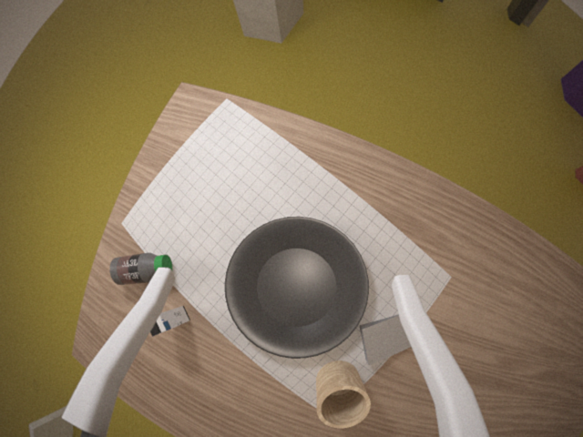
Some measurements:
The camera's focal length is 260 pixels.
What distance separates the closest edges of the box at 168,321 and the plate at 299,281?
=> 68 millimetres
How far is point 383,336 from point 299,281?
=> 134 millimetres
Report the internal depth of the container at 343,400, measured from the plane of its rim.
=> 76 millimetres
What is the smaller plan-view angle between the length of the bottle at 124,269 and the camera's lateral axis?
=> 9 degrees
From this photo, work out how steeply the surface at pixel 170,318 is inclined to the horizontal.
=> 90 degrees
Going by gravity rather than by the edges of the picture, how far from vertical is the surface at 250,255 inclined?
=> 67 degrees
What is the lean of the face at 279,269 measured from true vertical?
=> 90 degrees
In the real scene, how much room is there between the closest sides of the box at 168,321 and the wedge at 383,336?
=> 233 millimetres
